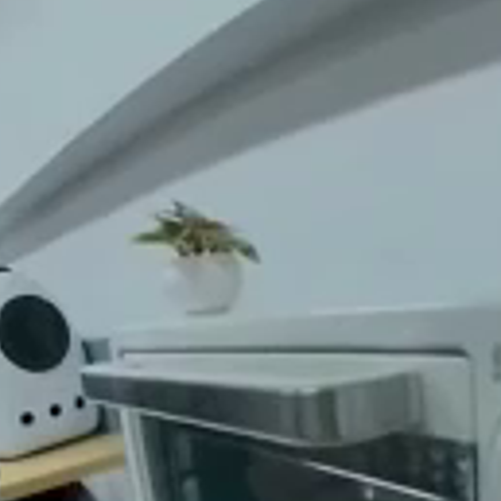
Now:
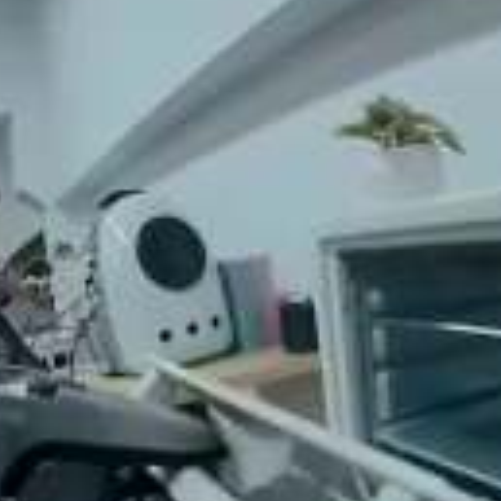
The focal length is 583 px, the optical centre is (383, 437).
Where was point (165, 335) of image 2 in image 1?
[26, 418]
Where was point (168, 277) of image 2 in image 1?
[30, 358]
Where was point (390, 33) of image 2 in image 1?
[247, 112]
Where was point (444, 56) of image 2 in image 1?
[298, 138]
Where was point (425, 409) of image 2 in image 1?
out of view
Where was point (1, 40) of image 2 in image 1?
out of view
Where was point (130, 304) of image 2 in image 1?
out of view
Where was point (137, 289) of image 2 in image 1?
out of view
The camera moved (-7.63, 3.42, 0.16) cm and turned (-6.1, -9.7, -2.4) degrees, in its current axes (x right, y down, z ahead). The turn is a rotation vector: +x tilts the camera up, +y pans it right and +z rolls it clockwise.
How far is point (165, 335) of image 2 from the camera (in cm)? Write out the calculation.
In image 1: (26, 418)
Lens distortion: too large to triangulate
Estimated depth ≈ 128.3 cm
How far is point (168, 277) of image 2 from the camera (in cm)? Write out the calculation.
In image 1: (30, 358)
Lens distortion: too large to triangulate
Estimated depth ≈ 126.7 cm
